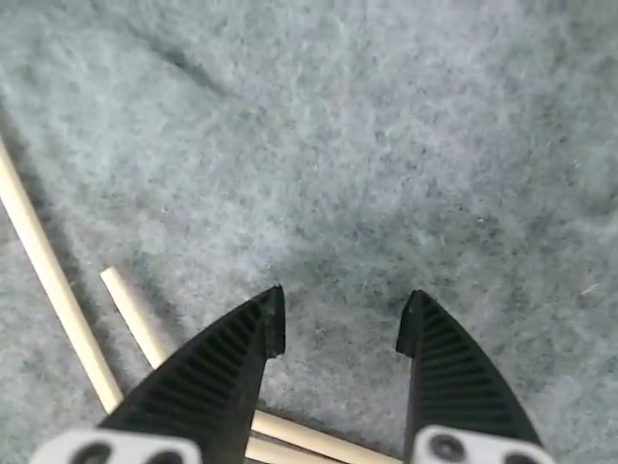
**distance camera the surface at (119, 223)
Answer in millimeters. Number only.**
123

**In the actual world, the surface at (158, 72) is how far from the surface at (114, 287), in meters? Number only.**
0.059

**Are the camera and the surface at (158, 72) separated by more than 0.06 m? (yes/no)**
yes

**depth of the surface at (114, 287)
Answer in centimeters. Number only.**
12.3

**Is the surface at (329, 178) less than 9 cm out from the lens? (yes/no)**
no

